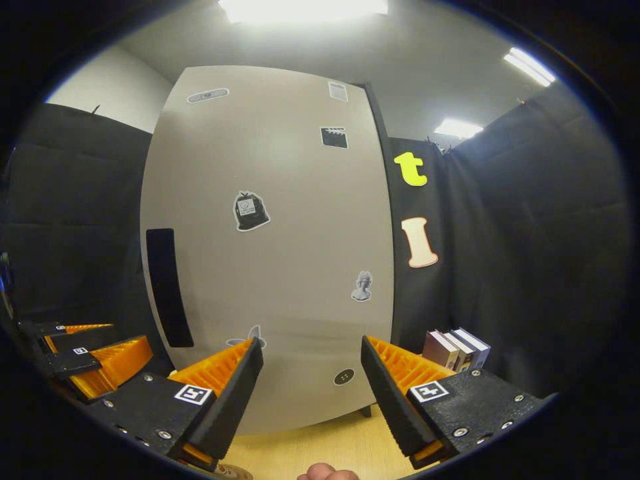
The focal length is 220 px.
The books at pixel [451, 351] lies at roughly 0.36 m from the camera.
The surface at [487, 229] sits 0.76 m from the camera.
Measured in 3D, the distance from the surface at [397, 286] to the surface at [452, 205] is 0.90 m.
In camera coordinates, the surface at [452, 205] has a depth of 0.96 m.
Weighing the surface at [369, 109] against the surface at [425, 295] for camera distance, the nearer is the surface at [369, 109].
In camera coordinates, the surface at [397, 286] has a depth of 0.33 m.
